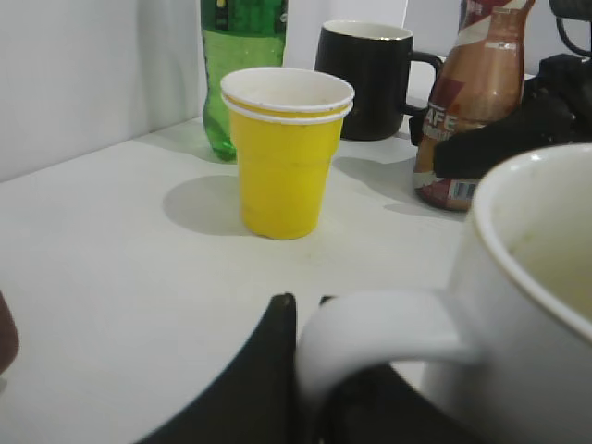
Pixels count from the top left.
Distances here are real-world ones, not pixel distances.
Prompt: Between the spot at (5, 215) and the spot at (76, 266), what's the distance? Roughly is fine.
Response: 7 centimeters

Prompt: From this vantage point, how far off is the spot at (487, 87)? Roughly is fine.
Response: 27 centimeters

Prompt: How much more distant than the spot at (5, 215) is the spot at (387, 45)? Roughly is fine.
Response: 11 centimeters

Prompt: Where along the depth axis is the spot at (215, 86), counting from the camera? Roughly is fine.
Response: 32 centimeters

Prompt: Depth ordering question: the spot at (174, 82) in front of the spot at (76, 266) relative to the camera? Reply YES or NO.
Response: NO

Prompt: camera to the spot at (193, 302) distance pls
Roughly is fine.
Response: 22 centimeters

